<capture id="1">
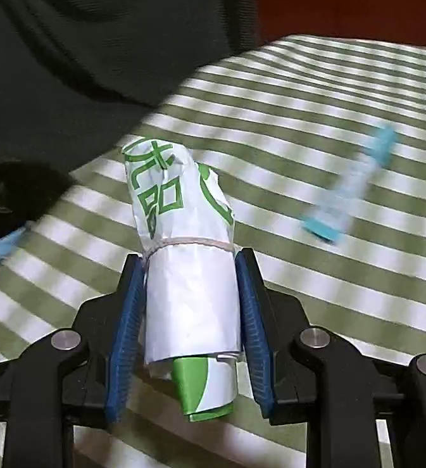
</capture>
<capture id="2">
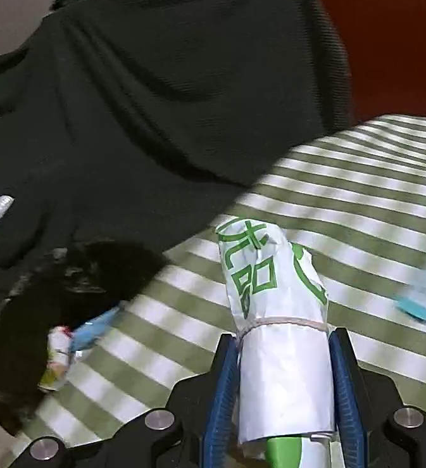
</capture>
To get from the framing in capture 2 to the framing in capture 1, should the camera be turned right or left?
right
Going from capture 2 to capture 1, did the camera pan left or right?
right
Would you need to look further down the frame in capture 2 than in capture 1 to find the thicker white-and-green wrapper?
yes
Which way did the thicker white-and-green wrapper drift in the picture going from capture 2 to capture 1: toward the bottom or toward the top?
toward the top
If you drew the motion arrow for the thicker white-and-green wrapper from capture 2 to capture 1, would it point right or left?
left
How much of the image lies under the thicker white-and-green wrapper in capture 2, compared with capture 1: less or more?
less
